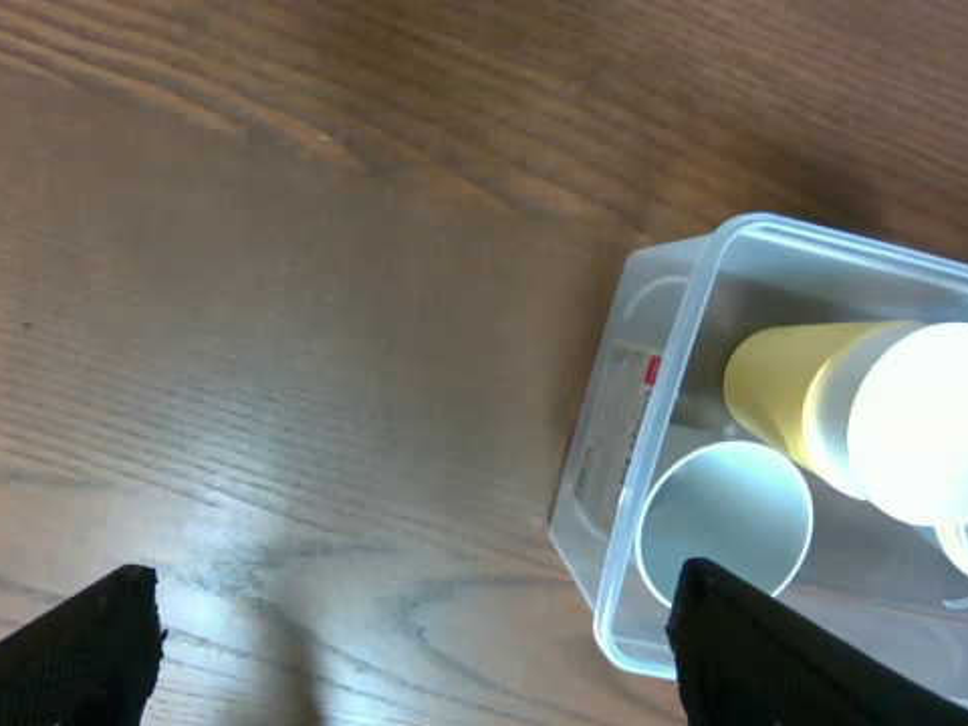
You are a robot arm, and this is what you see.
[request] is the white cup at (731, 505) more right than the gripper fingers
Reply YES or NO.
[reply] YES
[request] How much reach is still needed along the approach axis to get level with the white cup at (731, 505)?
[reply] Around 16.9 centimetres
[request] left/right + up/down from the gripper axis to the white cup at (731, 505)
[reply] Right: 15.1 centimetres; down: 11.7 centimetres
